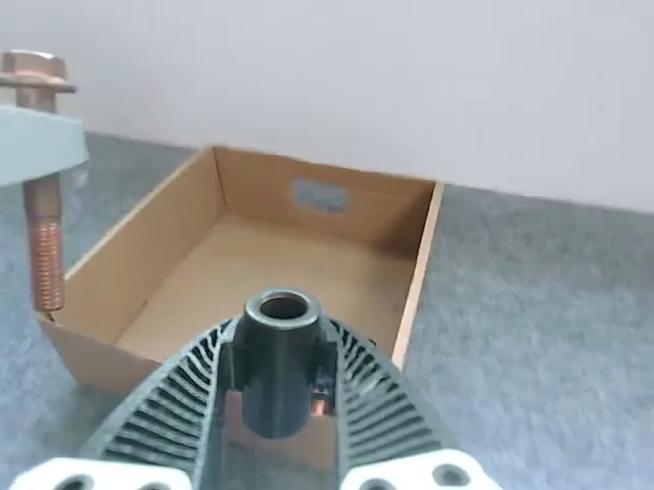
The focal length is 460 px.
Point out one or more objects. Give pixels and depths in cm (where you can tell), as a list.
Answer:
- held bolt (41, 204)
- dark sleeve (276, 352): 10.8 cm

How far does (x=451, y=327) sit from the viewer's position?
0.308 metres

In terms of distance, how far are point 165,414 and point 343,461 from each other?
35mm

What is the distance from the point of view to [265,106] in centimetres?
45.1

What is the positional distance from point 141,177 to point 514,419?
1.323 feet

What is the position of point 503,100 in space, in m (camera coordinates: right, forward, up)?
(0.150, 0.380, 0.114)

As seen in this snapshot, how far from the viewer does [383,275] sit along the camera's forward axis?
351mm

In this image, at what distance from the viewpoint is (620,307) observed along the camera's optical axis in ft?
1.053

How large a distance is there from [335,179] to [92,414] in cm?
22.0

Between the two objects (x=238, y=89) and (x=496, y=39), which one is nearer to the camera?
(x=496, y=39)

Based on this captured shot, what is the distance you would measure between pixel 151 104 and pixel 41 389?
30.8 cm

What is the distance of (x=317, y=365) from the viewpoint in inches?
4.55

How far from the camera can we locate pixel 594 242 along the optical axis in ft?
1.242

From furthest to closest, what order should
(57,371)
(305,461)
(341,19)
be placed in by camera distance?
1. (341,19)
2. (57,371)
3. (305,461)

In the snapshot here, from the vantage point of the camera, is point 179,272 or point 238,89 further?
point 238,89

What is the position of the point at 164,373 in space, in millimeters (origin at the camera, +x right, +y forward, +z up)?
(-33, 98, -28)

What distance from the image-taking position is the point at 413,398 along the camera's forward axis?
93 mm

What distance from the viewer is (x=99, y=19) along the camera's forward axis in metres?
0.443
